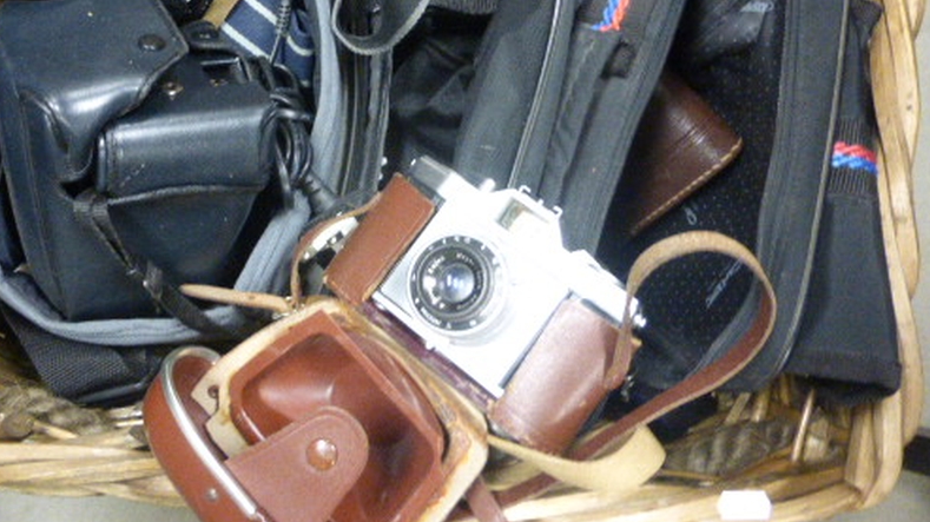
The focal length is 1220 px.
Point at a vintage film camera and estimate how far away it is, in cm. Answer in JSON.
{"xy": [489, 299], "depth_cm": 49.2}
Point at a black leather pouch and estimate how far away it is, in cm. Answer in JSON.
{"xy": [121, 147], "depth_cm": 51.8}
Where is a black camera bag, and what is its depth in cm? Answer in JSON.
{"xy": [617, 85], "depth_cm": 55.5}
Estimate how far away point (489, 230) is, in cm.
49.9
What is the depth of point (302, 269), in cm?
58.3
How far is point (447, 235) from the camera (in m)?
0.502
